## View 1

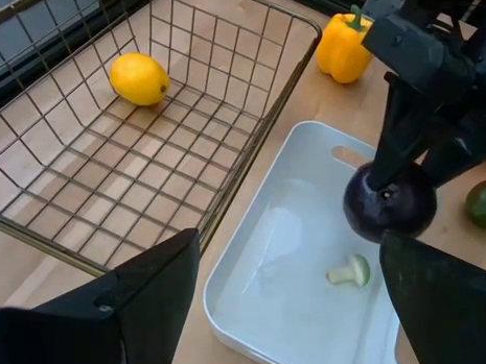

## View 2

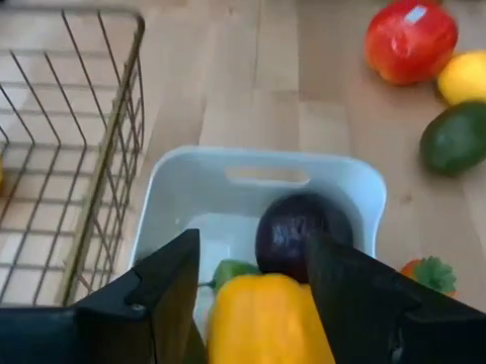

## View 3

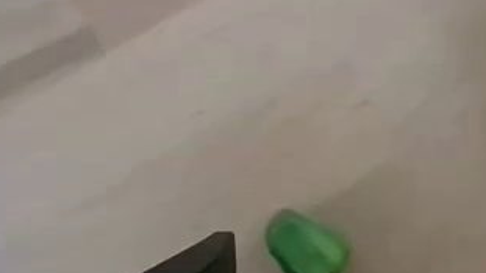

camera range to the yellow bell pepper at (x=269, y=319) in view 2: 6.4 inches
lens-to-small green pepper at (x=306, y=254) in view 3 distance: 7.6 inches
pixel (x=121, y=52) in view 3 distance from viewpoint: 8.3 inches
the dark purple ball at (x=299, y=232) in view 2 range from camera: 7.8 inches
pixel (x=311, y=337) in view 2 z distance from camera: 6.1 inches
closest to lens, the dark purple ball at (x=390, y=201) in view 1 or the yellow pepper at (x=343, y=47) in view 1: the dark purple ball
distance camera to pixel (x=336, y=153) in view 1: 12.5 inches
